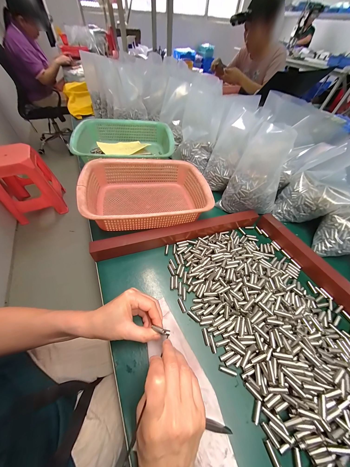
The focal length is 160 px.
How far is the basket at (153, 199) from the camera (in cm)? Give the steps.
Endpoints: (76, 200), (212, 193)
True size ≈ 34.9 cm
Size in the image = sqrt((212 - 76)^2 + (200 - 193)^2) = 136 px
Distance from the camera = focal length * true size / size in the image = 160 * 34.9 / 136 = 41.1 cm
